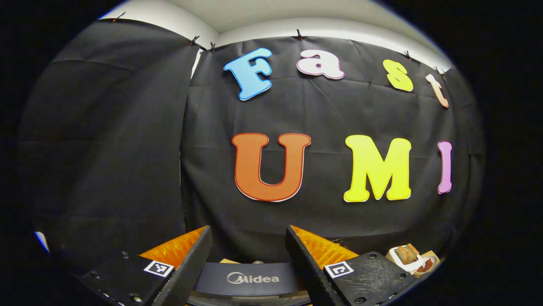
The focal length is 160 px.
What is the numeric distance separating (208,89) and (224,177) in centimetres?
52.6

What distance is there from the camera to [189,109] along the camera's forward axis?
2.253 feet

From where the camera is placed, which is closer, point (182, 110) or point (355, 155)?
point (355, 155)

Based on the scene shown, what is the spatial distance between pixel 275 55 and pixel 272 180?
74.6 centimetres

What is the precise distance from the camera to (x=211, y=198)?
616 mm

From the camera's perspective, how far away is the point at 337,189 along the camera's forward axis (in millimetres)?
563

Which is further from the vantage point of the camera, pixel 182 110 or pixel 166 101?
pixel 182 110

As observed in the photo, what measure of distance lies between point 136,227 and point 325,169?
83.4cm

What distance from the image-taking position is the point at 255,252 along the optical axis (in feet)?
1.84

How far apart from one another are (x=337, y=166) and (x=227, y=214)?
1.655 feet

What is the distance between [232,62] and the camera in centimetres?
72.7

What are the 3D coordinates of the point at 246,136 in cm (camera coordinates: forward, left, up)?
(65.0, 10.3, 7.7)

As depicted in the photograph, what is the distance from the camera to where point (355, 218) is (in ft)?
1.71

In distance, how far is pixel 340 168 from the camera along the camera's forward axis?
577mm

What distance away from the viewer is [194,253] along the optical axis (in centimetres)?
7.6

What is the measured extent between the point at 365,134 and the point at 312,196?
373mm

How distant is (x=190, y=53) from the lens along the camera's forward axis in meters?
0.67

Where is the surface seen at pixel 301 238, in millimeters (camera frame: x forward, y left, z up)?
(109, -27, -78)

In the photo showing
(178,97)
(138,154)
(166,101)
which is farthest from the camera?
(178,97)

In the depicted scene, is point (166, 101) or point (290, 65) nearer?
point (166, 101)

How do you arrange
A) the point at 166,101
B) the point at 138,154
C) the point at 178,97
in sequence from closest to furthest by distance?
the point at 138,154, the point at 166,101, the point at 178,97

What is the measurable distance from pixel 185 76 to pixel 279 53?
1.734 feet

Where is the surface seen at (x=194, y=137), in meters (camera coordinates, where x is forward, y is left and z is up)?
(0.664, 0.352, 0.087)
